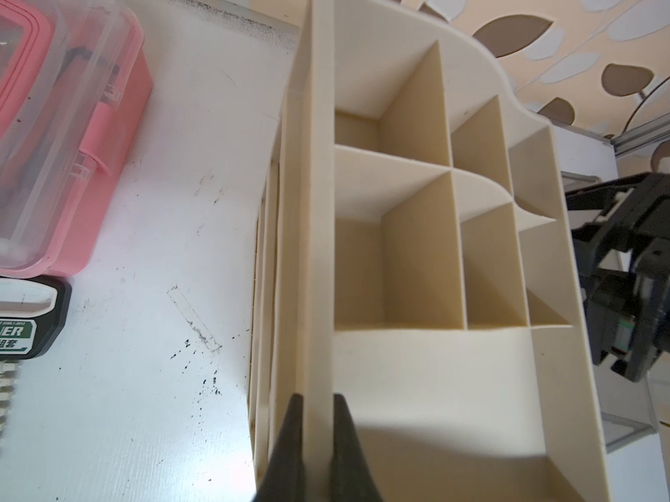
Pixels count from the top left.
<question>I'm trying to tell which is farther from the camera, the spot at [173, 403] or the spot at [325, 49].
a) the spot at [325, 49]
b) the spot at [173, 403]</question>
<answer>b</answer>
<question>Which of the two, the spot at [569, 244] or the spot at [213, 392], is further from the camera?
a) the spot at [569, 244]
b) the spot at [213, 392]</question>
<answer>b</answer>
<question>How far back from the lens is the spot at [421, 44]?
a) 13 in
b) 6 in</question>
<answer>b</answer>
<question>From this vantage point, how far off is the spot at [600, 59]?
a) 19 in
b) 33 in
c) 11 in</question>
<answer>a</answer>
<question>Estimate depth: the spot at [468, 403].
a) 7 in
b) 12 in</question>
<answer>a</answer>
<question>Estimate the distance that separates the spot at [213, 392] and the spot at [468, 403].
a) 3 in
b) 10 in
c) 19 in
d) 6 in</question>
<answer>b</answer>
